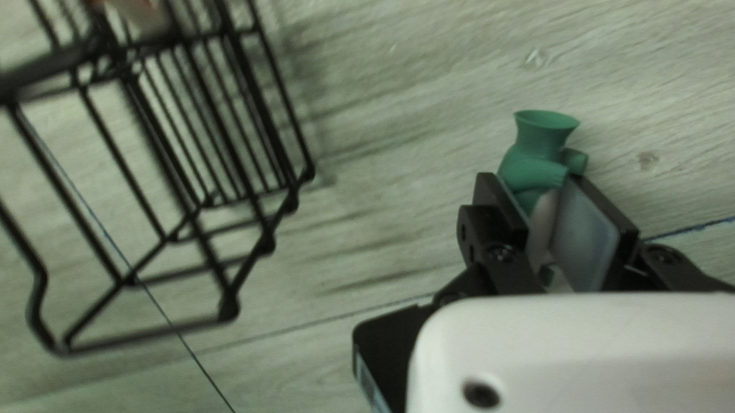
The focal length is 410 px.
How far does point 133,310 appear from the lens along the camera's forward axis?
24.0cm

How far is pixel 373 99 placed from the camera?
0.576 feet

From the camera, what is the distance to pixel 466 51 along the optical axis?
0.538ft

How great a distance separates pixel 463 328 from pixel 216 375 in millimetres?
225

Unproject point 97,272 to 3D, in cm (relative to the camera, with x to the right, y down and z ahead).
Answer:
(-14.9, 3.7, 23.1)

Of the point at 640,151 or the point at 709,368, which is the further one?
the point at 640,151

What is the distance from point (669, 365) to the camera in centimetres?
6.8

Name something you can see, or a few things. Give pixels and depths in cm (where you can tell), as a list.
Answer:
- wire holder (264, 243)
- green toothbrush (533, 165): 14.4 cm

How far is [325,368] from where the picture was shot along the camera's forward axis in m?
0.244

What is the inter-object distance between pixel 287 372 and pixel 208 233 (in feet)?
0.329

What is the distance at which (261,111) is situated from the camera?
0.179m

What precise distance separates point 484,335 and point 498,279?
0.115ft

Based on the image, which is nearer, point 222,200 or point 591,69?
point 591,69

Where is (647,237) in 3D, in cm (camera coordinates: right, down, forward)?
(12.9, 1.4, 18.8)

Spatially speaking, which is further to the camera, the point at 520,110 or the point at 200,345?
the point at 200,345

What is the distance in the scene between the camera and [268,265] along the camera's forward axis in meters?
0.217

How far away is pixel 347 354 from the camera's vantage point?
237 millimetres

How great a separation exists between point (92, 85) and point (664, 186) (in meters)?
0.252
